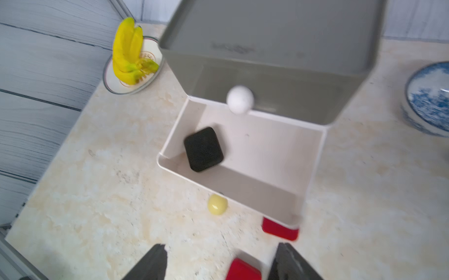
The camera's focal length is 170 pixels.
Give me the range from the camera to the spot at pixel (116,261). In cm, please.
31.9
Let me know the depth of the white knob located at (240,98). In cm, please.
17.3
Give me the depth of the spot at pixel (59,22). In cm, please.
46.4
